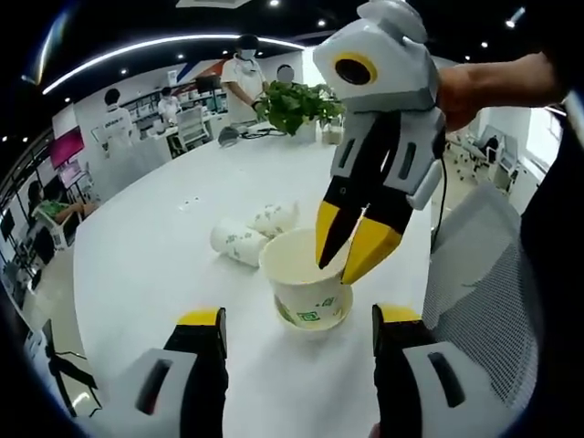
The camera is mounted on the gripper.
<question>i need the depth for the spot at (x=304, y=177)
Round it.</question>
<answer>Around 0.56 metres.</answer>
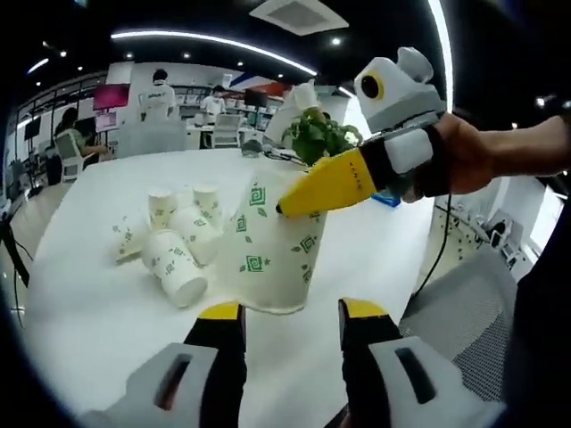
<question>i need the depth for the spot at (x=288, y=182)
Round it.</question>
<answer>Around 0.10 metres.</answer>
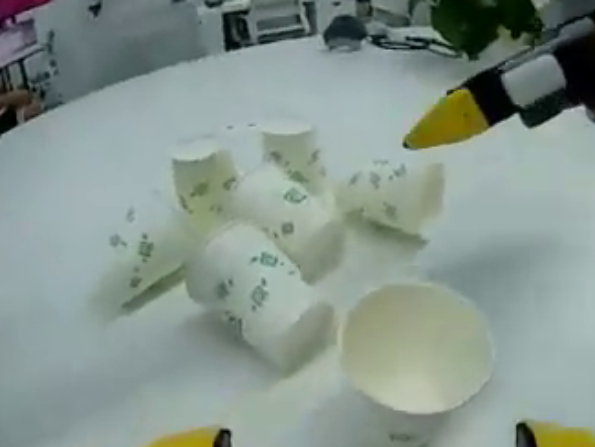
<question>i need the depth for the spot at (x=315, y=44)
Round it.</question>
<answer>Around 1.06 metres.</answer>
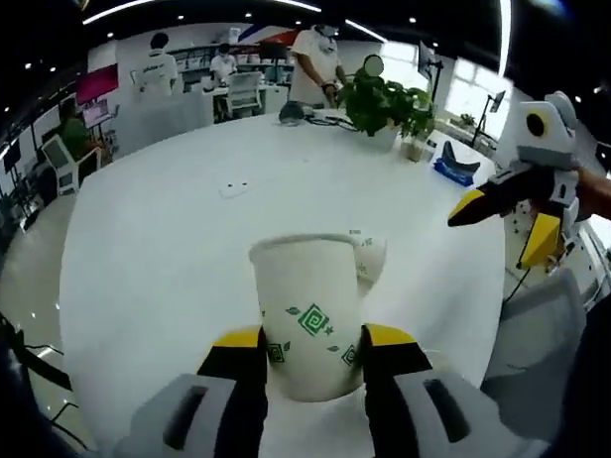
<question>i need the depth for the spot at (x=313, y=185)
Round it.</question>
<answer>Around 0.47 metres.</answer>
